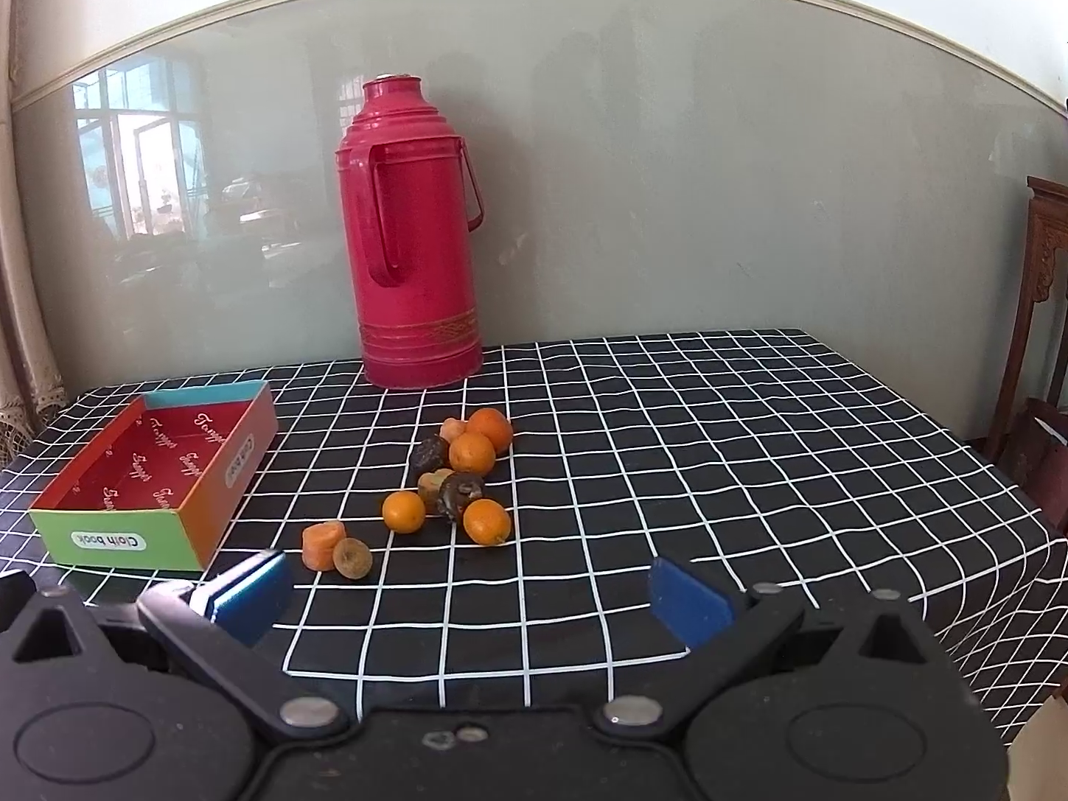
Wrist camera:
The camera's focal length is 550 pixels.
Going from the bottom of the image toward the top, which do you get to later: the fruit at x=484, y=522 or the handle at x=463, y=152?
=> the handle
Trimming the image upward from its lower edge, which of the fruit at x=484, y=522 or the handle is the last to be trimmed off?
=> the handle
